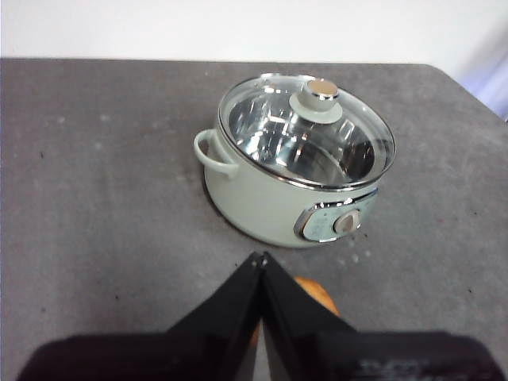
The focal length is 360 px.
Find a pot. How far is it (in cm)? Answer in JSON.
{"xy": [270, 202], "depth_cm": 42.5}
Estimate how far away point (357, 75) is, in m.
0.97
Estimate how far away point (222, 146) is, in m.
0.44
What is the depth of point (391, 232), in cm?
57.4
